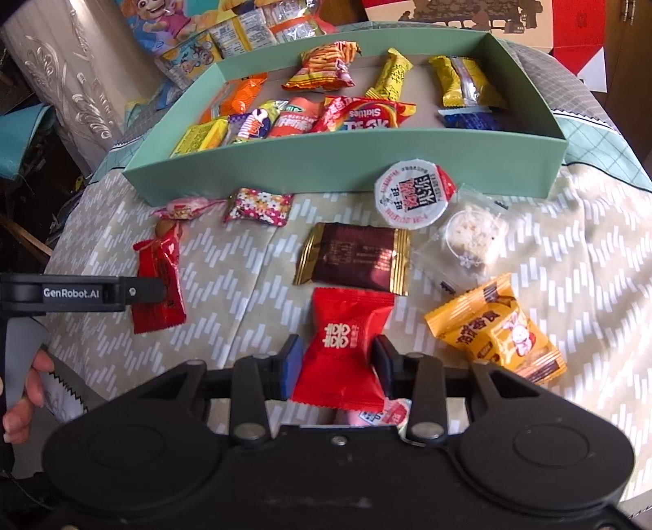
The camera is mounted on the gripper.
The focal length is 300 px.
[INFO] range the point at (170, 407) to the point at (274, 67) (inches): 16.9
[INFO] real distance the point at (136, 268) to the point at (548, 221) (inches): 13.8
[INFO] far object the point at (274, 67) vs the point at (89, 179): point at (89, 179)
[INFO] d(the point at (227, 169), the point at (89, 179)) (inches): 29.8
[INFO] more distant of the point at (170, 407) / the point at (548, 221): point at (548, 221)
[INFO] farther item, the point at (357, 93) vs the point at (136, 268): point at (357, 93)
